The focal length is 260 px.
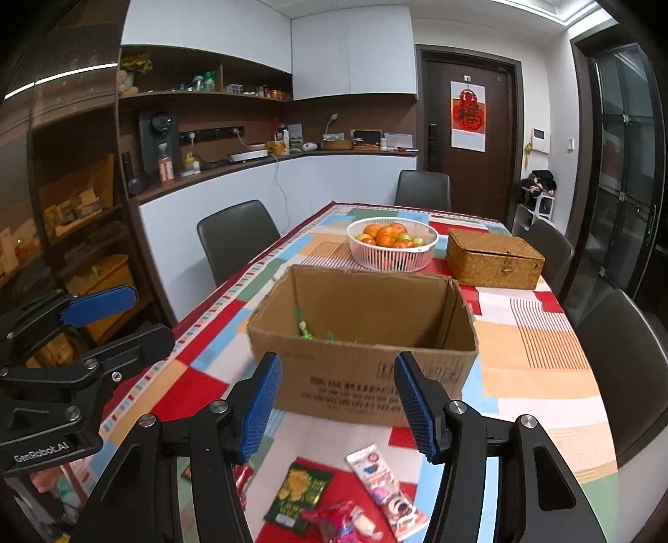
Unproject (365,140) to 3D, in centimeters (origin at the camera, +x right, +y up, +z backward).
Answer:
(24.3, 129.2, -198.2)

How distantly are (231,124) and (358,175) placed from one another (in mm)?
1117

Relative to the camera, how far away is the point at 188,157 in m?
1.248

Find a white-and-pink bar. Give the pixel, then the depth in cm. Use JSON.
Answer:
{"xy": [386, 487], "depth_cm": 22.2}

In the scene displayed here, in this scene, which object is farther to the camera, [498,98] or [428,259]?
[498,98]

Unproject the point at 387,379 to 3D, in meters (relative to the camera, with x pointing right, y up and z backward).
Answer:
(0.049, -0.091, -0.243)

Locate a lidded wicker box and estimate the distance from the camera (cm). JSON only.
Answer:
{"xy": [495, 259], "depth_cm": 53.5}

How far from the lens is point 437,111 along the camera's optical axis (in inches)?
72.27

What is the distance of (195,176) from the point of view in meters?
1.067

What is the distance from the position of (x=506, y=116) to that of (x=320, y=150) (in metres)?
1.831

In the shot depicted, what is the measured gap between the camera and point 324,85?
1607 mm

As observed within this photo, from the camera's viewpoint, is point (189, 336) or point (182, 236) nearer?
point (189, 336)

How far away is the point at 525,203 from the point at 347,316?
2.254 m

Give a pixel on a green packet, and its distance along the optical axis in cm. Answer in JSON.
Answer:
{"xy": [299, 493], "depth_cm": 21.9}

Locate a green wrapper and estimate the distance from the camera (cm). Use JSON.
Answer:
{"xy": [304, 328], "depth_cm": 41.1}

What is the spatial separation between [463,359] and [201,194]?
1240mm

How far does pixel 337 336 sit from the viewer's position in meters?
0.417

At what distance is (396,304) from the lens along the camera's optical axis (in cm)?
36.5

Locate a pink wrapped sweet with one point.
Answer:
(342, 522)

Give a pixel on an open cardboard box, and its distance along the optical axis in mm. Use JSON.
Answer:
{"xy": [363, 334], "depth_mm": 405}

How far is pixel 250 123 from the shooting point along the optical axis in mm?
1765

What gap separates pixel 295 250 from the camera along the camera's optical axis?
0.778m

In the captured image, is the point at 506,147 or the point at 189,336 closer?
the point at 189,336
